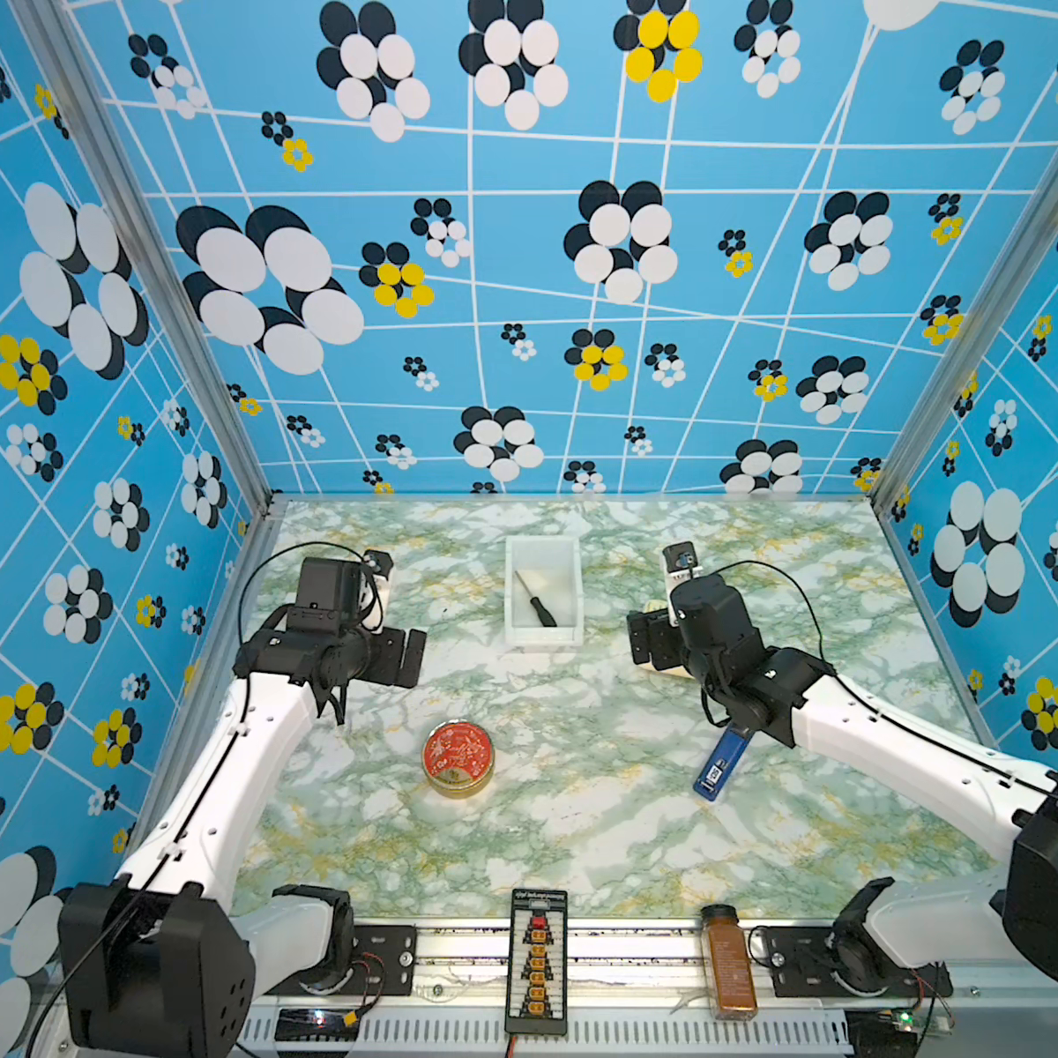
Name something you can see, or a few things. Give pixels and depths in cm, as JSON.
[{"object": "black power strip orange plugs", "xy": [537, 1004], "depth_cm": 70.6}]
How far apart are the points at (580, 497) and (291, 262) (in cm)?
62.4
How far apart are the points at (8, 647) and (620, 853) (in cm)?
73.4
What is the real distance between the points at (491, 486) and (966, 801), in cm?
93.5
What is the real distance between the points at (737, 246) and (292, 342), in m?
0.68
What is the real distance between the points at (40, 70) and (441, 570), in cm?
79.2
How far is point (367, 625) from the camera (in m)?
0.72
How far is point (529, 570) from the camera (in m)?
1.11
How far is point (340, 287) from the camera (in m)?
0.96
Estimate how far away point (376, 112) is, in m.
0.78
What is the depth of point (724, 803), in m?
0.87
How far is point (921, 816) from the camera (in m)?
0.85
